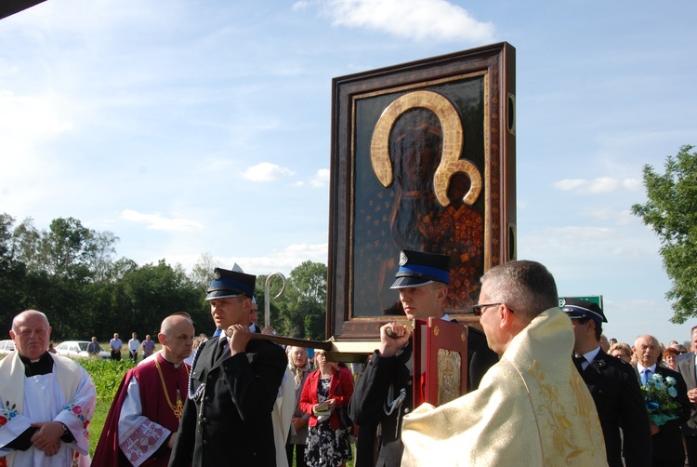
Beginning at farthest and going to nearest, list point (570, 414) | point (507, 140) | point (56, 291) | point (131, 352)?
1. point (56, 291)
2. point (131, 352)
3. point (507, 140)
4. point (570, 414)

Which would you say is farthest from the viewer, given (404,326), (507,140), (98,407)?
(98,407)

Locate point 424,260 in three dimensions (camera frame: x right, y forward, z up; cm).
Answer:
(43, 421, -15)

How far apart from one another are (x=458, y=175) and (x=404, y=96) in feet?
2.41

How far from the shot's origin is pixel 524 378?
253 centimetres

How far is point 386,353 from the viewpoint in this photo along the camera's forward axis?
3.92 metres

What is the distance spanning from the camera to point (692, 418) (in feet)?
28.4

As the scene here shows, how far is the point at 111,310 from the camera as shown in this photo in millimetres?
68375

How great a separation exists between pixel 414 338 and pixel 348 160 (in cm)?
247

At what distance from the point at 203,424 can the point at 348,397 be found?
4931 millimetres

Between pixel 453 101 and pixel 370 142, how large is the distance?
683 mm

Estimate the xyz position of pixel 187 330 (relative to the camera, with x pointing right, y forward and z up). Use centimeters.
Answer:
(-140, 646, -84)

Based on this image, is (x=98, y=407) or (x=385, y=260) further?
(x=98, y=407)

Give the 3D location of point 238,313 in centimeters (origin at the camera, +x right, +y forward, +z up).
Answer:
(-73, 493, -53)

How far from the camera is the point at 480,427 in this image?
95.9 inches

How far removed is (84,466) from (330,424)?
332 centimetres

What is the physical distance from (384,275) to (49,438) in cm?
313

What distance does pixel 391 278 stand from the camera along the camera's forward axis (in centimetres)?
516

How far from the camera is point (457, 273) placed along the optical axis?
4848 millimetres

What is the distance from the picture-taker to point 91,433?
1384cm

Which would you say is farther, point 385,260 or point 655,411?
point 655,411

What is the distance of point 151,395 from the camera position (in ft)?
20.5
